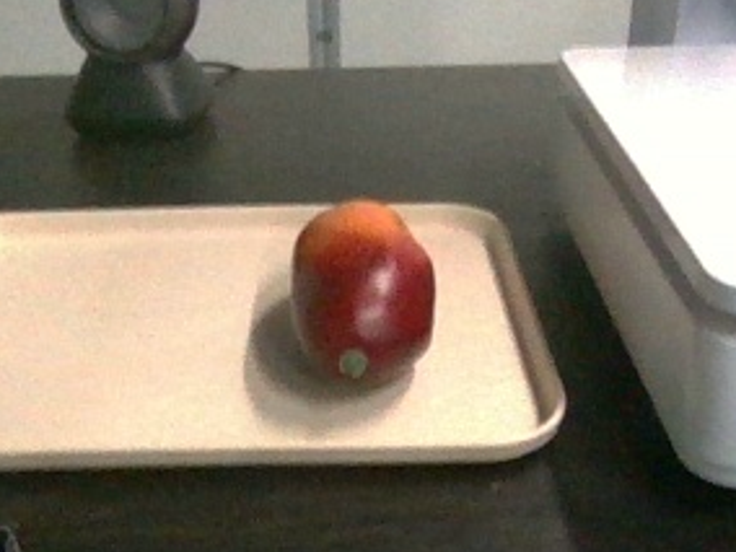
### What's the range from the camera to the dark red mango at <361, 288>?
roughly 16.0 inches

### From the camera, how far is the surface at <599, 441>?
roughly 15.6 inches

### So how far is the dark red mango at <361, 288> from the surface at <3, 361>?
roughly 6.6 inches

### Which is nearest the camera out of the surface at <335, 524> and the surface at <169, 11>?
the surface at <335, 524>

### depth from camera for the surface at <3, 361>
roughly 17.9 inches

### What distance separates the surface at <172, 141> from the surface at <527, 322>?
roughly 13.3 inches

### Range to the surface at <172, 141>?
roughly 28.0 inches

